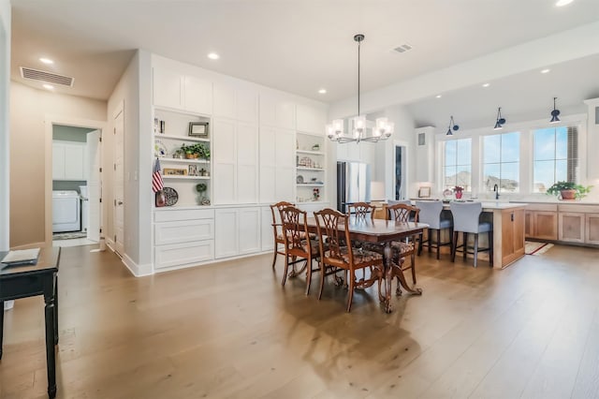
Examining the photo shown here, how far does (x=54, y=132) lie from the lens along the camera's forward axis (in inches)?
295

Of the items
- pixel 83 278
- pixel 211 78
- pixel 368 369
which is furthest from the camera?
pixel 211 78

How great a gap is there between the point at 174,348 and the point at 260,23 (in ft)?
10.8

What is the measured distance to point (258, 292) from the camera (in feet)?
10.8

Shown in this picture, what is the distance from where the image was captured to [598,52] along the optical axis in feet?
10.5

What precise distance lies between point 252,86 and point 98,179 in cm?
369

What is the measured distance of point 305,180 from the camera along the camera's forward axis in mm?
6246

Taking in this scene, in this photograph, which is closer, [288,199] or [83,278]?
[83,278]

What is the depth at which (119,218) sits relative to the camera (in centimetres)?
507

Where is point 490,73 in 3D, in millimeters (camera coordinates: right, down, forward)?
(2578, -1696, 3938)

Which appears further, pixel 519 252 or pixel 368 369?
pixel 519 252

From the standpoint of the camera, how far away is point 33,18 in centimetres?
317

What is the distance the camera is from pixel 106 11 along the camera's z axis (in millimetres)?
3057

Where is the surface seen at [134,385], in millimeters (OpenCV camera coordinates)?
(-973, 1094, 1722)

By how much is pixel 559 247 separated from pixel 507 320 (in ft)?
14.9

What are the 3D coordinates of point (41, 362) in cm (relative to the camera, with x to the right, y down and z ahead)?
(-172, 109, 195)

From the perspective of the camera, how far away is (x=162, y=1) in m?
2.88

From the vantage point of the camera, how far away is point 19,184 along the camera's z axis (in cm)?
516

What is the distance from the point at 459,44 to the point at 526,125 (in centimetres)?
435

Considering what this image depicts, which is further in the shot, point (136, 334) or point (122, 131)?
point (122, 131)

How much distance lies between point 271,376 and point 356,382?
0.51m

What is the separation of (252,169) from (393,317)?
11.2 ft

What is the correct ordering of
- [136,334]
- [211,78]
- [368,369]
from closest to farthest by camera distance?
1. [368,369]
2. [136,334]
3. [211,78]
